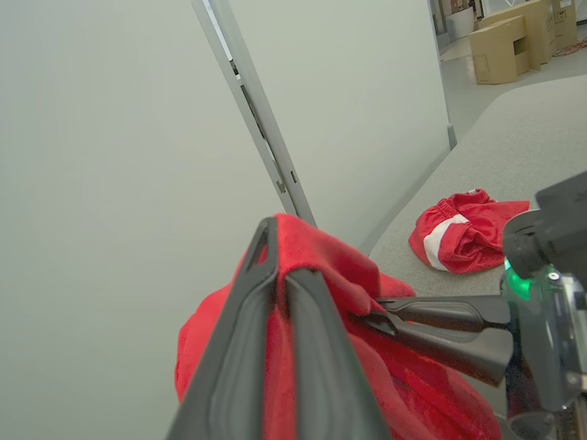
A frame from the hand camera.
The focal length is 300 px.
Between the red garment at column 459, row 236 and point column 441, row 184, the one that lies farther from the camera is point column 441, row 184.
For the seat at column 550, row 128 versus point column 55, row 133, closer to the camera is point column 55, row 133.
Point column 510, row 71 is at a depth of 2258 millimeters.
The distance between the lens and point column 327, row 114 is 881 millimeters.
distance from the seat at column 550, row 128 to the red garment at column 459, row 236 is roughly 530 millimeters
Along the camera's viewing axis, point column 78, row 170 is 489 millimeters out.
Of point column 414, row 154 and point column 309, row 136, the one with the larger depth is point column 414, row 154.
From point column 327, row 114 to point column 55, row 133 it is 667 millimeters.
